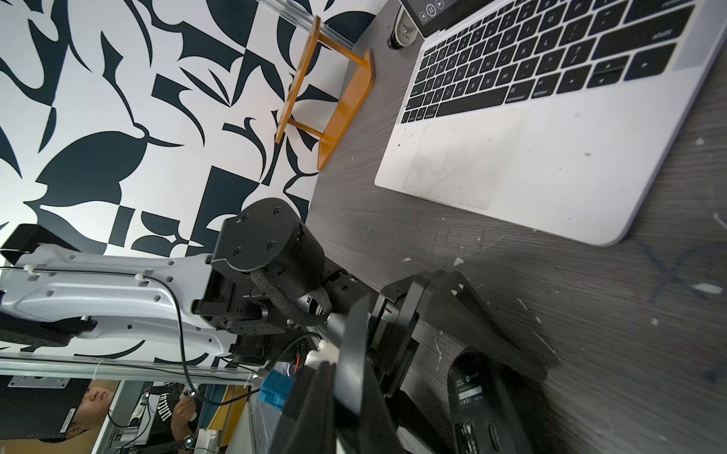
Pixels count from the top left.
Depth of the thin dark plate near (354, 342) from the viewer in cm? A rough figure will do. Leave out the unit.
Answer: 8
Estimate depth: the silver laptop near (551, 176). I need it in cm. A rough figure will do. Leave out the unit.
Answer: 18
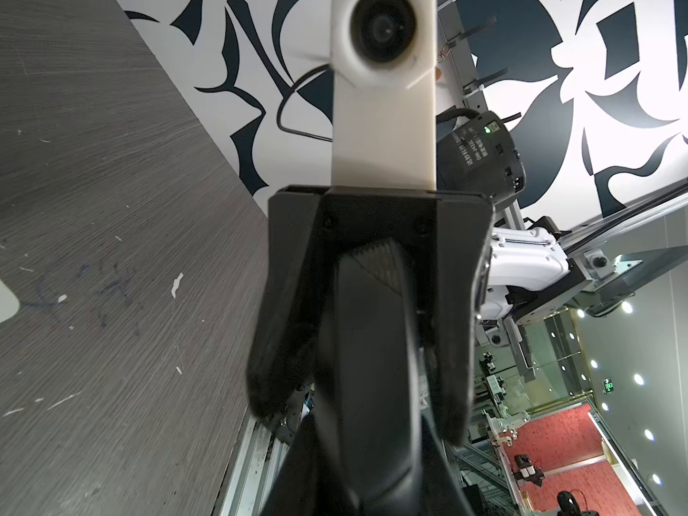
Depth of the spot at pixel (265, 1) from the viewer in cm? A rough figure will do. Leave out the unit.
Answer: 55
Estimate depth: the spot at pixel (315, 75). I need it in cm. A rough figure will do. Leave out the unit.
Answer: 60
